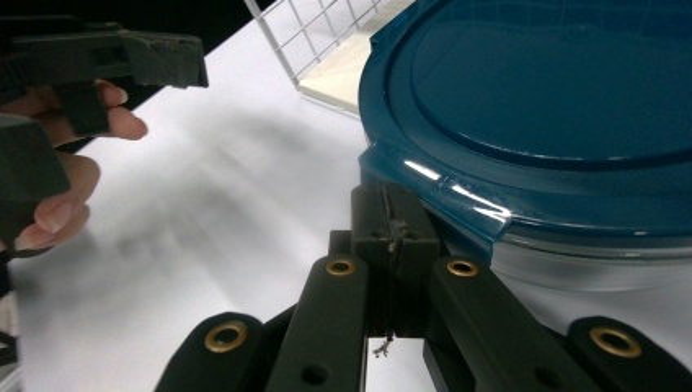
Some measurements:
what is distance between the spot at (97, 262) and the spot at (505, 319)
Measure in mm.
297 mm.

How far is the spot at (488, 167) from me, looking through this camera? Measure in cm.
9 cm.

